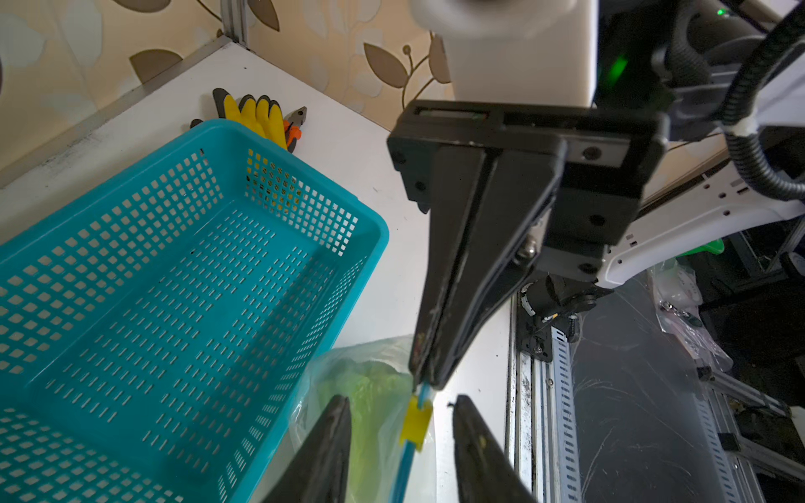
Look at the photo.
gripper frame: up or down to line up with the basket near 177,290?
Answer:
Down
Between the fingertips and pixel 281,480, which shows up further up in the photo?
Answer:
The fingertips
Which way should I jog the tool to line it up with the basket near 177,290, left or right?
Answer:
Left
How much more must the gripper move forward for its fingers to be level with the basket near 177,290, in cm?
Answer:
22.1 centimetres
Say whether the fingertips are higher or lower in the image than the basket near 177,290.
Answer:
Lower
